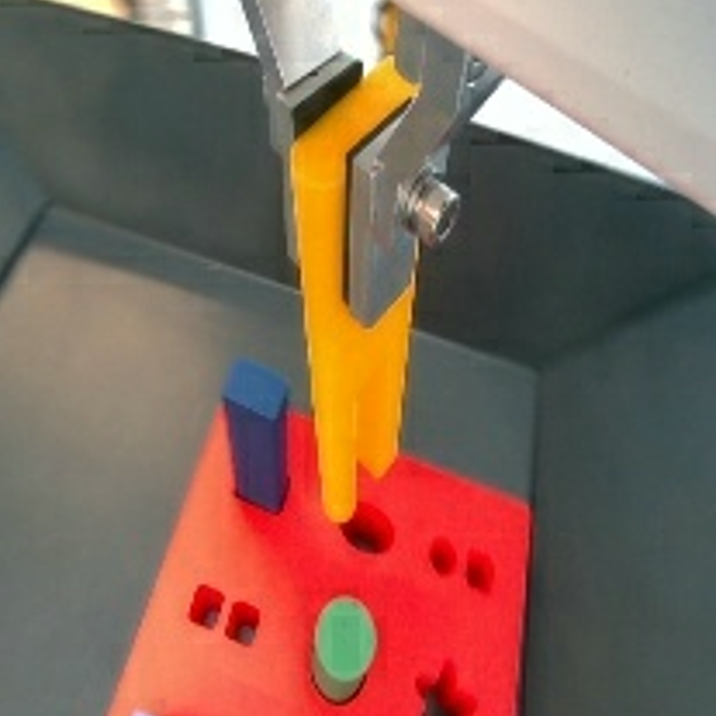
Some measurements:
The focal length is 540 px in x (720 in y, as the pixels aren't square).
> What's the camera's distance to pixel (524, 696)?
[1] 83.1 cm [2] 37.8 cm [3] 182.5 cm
[2] 37.8 cm
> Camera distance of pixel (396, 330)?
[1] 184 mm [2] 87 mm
[1] 184 mm
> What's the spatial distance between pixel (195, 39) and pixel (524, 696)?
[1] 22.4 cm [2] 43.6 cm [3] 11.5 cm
[2] 43.6 cm
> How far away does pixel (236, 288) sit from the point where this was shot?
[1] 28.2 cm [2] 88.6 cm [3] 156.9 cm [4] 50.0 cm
[4] 50.0 cm
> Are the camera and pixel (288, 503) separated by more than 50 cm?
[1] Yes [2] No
[2] No
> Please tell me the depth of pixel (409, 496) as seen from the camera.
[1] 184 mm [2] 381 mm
[2] 381 mm
